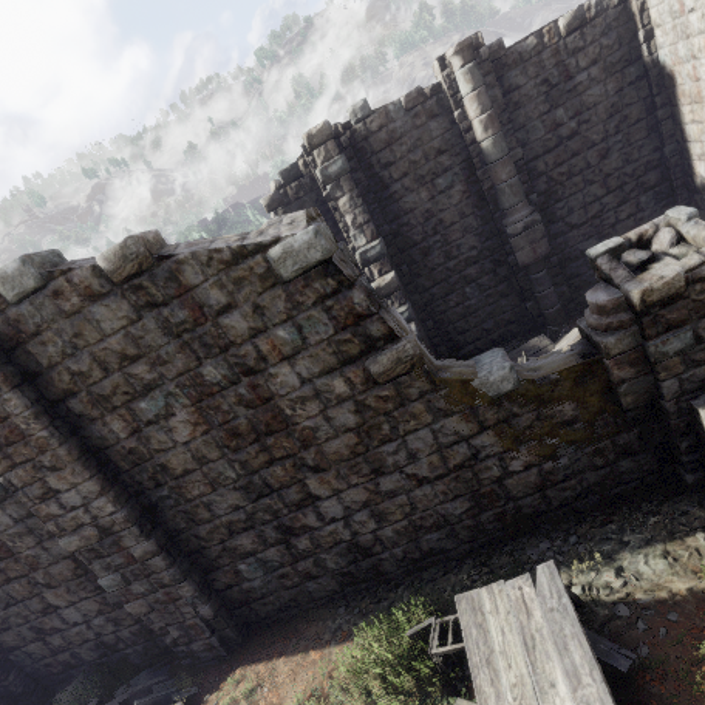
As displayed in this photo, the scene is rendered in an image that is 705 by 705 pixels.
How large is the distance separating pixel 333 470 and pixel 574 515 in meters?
4.02

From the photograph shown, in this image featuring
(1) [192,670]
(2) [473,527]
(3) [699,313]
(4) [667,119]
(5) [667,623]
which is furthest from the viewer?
(4) [667,119]

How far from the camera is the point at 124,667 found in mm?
9938

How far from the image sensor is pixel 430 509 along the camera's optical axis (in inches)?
310

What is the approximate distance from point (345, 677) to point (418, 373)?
4.51m

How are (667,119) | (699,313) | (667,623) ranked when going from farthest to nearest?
1. (667,119)
2. (699,313)
3. (667,623)

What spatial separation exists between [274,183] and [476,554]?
1194cm

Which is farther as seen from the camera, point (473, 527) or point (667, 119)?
point (667, 119)

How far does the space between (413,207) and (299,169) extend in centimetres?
355

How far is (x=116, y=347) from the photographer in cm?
725

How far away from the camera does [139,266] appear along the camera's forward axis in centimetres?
673

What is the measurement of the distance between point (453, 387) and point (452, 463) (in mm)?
1360

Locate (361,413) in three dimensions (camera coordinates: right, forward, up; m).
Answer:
(0.15, 7.34, -0.93)

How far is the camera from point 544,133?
14.2 meters

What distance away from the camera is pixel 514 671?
526 cm

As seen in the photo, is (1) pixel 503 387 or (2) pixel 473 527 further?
(2) pixel 473 527

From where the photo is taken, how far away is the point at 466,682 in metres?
5.99

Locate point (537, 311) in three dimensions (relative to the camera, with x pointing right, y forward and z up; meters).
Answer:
(6.00, 15.74, 1.29)

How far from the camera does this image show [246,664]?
27.7 ft

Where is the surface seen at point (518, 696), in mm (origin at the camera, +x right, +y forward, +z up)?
(1835, 5073, -3790)

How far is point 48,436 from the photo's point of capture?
7.42 m

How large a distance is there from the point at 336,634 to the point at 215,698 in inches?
90.0

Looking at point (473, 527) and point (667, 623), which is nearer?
point (667, 623)
